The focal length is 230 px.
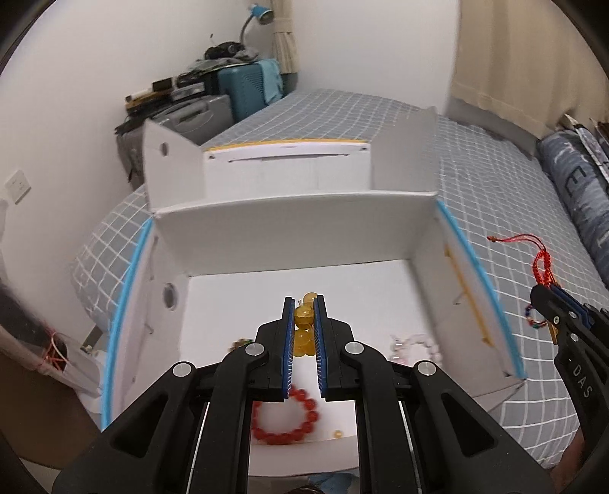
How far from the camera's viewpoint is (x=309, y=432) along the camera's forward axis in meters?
0.19

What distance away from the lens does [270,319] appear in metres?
0.27

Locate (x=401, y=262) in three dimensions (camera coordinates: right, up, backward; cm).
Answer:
(14.7, -1.9, -32.8)

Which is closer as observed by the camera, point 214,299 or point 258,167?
point 214,299

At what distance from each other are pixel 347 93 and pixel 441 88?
1.665 feet

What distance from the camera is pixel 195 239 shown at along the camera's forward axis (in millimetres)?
258

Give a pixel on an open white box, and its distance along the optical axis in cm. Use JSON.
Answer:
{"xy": [244, 232], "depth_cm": 26.1}

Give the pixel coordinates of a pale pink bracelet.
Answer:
(415, 344)

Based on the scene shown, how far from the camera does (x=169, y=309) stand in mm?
242

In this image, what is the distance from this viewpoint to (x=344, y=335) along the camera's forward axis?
0.278 ft

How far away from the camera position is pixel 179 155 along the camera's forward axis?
0.30m

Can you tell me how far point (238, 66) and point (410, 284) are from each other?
108.8 cm

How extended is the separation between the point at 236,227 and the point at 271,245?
4.9 centimetres

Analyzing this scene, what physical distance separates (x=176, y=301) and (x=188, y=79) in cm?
95.4

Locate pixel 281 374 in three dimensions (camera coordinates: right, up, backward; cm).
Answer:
(-0.7, -3.9, -6.7)

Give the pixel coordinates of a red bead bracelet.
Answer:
(286, 416)

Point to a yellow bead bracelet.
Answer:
(305, 318)

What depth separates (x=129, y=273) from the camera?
17.3 cm

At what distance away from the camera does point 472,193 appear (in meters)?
0.51

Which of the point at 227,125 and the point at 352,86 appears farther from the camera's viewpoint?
the point at 352,86

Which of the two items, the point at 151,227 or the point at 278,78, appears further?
the point at 278,78
